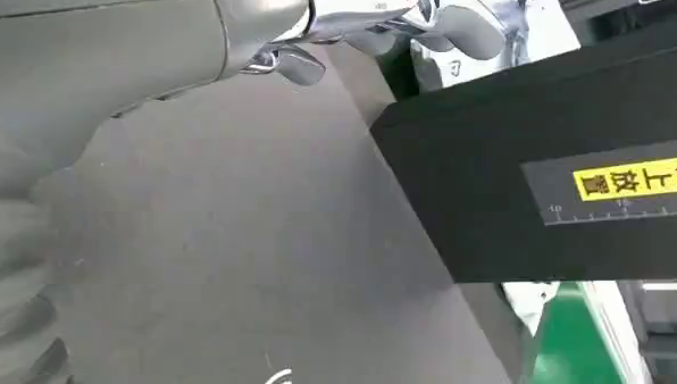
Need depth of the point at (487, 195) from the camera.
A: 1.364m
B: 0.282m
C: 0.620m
B
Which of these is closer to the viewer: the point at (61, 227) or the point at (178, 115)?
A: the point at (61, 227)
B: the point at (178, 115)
A
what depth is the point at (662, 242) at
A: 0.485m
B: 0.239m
B
